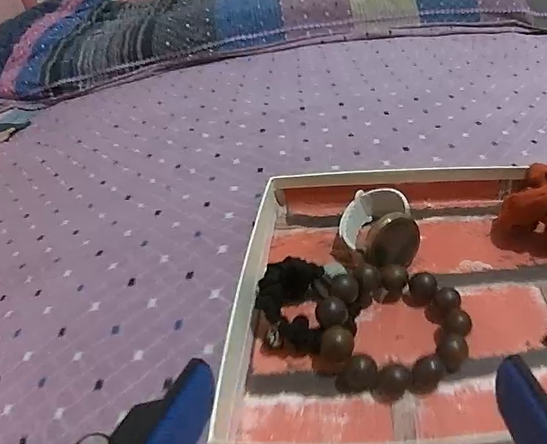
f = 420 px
The spot at column 537, row 366 and the orange scrunchie at column 543, row 207 differ in depth, and the closer of them is the spot at column 537, row 366.
In this image, the depth of the white-rimmed tray at column 243, row 316 is roughly 25.5 cm.
For the striped pillow at column 284, row 23 versus the black scrunchie at column 284, row 289, the deeper object is the striped pillow.
Of the spot at column 379, row 98 and the white strap at column 351, row 223, the camera is farther from the spot at column 379, row 98.
Between the spot at column 484, row 55 and the spot at column 471, row 130, the one more in the foreground is the spot at column 471, row 130.
The estimated distance from the white-rimmed tray at column 243, row 316 to the spot at column 321, row 64 is 64.2 cm.
The estimated distance from the white strap at column 351, row 223 to the spot at column 484, row 55 is 63.2 cm.
From the camera's viewpoint, the closer of the spot at column 400, row 154 and the spot at column 321, row 64 is the spot at column 400, row 154.
